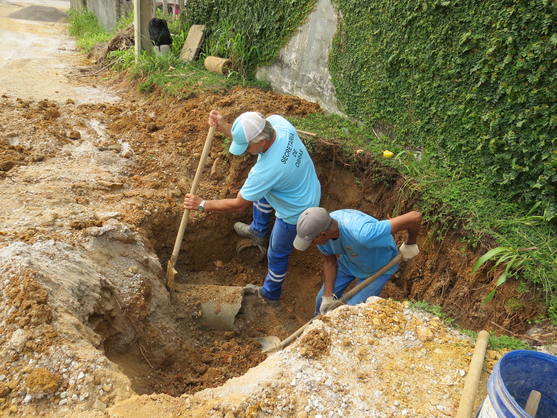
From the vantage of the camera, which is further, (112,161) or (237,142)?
(112,161)

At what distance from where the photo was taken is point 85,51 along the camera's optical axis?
10172 mm

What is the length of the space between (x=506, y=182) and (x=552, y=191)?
0.37 metres

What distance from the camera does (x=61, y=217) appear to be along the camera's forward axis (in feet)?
9.90

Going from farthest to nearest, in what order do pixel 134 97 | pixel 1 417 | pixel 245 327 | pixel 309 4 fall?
pixel 134 97, pixel 309 4, pixel 245 327, pixel 1 417

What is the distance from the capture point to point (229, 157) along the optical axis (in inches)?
183

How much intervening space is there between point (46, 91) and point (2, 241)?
5024 mm

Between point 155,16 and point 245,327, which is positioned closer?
point 245,327

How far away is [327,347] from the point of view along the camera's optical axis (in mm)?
2305

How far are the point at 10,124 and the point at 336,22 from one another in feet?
15.3

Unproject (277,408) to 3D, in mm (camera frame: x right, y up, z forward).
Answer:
(-3, -1145, 1951)

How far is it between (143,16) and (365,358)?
8.25 metres

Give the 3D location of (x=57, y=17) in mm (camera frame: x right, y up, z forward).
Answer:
(-10386, 9011, 15969)

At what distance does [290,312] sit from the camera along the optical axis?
4090 millimetres

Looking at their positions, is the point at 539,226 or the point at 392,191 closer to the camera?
the point at 539,226

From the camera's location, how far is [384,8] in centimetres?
423

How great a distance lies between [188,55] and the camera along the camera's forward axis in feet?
24.8

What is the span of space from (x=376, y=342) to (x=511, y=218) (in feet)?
6.56

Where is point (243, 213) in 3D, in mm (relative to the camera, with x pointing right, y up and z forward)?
(-472, -54, 4586)

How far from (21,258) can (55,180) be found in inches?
65.6

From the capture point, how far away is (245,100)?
5234 millimetres

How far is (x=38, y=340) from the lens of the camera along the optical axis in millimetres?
1925

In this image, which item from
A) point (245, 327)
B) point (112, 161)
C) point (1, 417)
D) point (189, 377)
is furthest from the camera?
point (112, 161)
